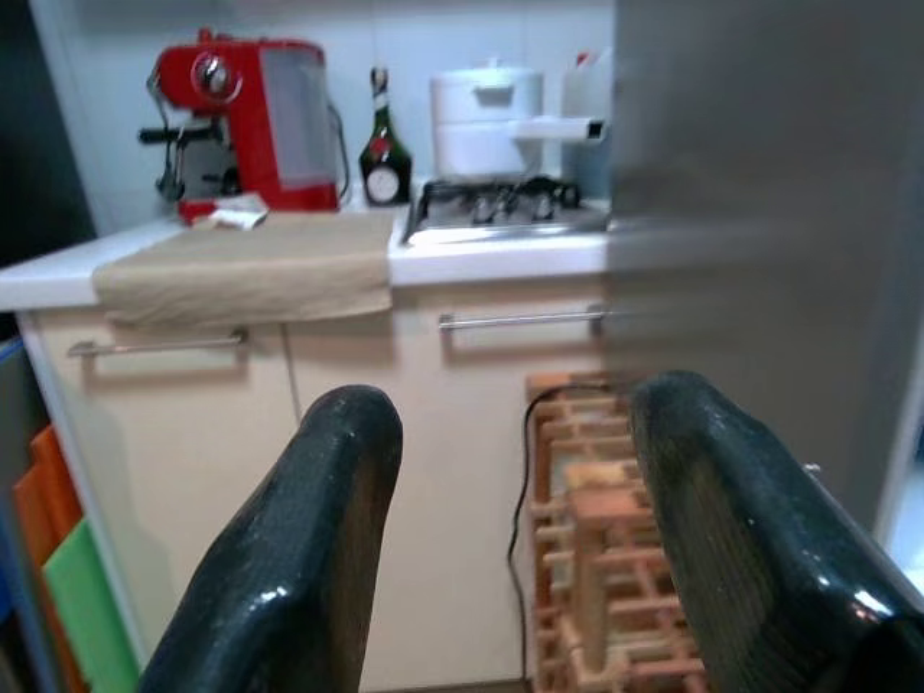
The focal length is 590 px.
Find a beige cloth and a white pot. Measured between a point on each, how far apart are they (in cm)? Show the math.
Beige cloth: pixel (251, 267), depth ≈ 65.8 cm
White pot: pixel (485, 123), depth ≈ 90.0 cm
Gap in the image plane ≈ 37.1 cm
Depth gap = 90.0 - 65.8 = 24.2 cm
Total distance = √(gap in the image plane² + depth gap²) = √(37.1² + 24.2²) = 44.3 cm
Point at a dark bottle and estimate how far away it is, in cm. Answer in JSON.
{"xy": [378, 143], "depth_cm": 103.3}
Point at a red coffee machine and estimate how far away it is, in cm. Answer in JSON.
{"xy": [240, 107], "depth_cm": 90.2}
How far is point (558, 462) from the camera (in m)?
0.768
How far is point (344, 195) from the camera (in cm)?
111.0
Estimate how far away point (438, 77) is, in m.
0.903
